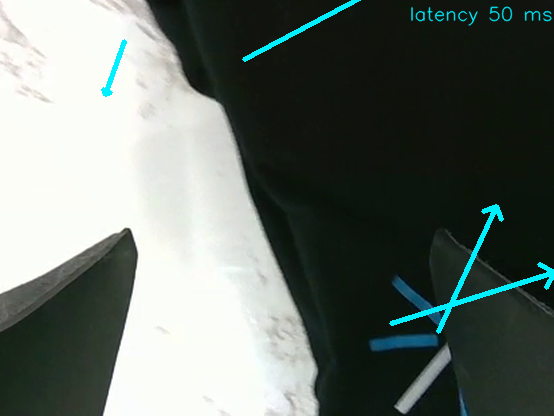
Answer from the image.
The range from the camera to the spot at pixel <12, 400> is 9 centimetres.
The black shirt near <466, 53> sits 16 centimetres from the camera.
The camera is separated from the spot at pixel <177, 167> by 22 centimetres.
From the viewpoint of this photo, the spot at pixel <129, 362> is 23 centimetres away.
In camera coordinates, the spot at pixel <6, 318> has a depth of 9 centimetres.
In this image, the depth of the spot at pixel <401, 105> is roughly 16 centimetres.
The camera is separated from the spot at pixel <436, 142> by 16 centimetres.
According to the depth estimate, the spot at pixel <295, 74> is 16 centimetres from the camera.
